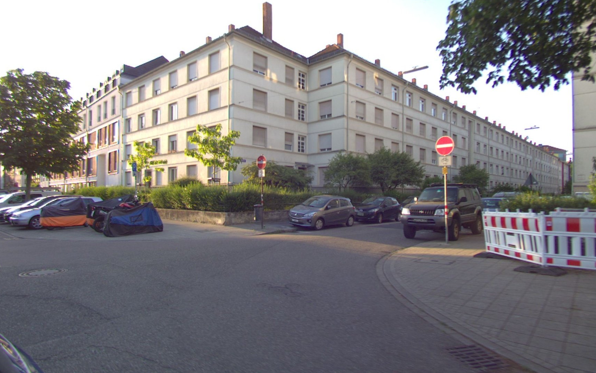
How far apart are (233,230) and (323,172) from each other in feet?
43.9

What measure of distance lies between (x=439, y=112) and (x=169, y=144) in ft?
111

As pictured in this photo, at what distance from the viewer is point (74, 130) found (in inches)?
900

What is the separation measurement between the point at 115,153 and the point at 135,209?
1338 inches

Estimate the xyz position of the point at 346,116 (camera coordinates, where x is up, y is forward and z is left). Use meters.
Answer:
(6.05, 31.02, -4.35)

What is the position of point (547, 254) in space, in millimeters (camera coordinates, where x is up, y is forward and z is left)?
(-1249, 6594, -4739)

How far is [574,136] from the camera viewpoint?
2045 cm

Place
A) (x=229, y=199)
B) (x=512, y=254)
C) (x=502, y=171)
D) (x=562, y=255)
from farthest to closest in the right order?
1. (x=502, y=171)
2. (x=229, y=199)
3. (x=512, y=254)
4. (x=562, y=255)

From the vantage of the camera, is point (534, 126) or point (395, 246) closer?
point (395, 246)

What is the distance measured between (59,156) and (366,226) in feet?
61.5

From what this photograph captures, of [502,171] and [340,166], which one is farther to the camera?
[502,171]

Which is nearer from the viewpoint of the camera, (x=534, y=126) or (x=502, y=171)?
(x=534, y=126)

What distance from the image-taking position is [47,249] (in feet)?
31.4

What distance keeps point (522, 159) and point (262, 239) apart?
84.5 m

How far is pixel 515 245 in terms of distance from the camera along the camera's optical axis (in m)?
7.57

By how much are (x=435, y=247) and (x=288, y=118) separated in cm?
2355

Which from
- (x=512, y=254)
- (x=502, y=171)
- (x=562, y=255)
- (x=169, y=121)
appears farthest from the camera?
(x=502, y=171)

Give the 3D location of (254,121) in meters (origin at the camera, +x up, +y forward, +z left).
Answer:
(5.21, 28.68, 3.65)

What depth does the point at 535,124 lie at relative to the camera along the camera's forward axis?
3635 cm

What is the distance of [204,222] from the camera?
56.1 ft

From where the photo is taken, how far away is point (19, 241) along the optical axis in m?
11.9

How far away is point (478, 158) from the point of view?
186ft

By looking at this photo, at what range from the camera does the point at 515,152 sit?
73.6 meters
